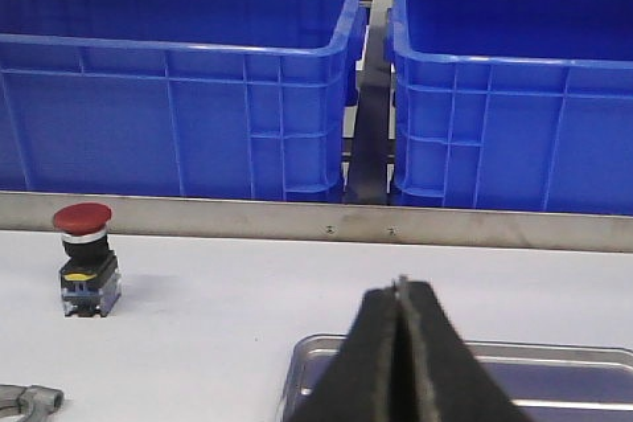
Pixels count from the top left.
Operator: How far do you have to raise or lower the gripper, in its own frame, to point straight at the tray seen at (597, 400)?
Robot: On the wrist cam picture, the tray seen at (597, 400) is away from where the fingers aim, vertically, by 21.3 cm down.
Operator: To center the gripper on the tray seen at (597, 400), go left or right?
Robot: To line up with the tray seen at (597, 400), the gripper must shift right.
Operator: Along the viewing direction, how far away is the tray seen at (597, 400)?
Robot: The photo places the tray seen at (597, 400) at a depth of 40.6 cm.
